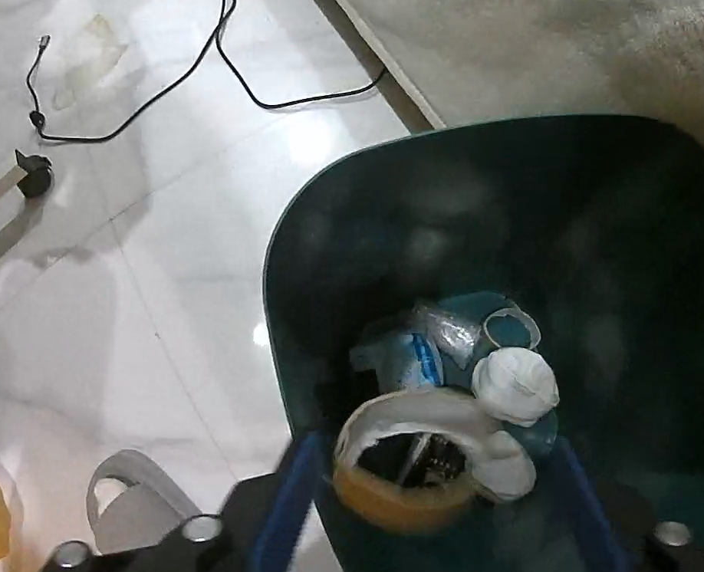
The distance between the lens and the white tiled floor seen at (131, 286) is 45 cm.
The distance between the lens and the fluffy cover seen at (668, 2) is 13 cm.
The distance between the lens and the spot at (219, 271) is 45 cm.
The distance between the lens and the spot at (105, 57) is 52 cm.
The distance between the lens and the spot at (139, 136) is 49 cm.
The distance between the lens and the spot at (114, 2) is 55 cm.
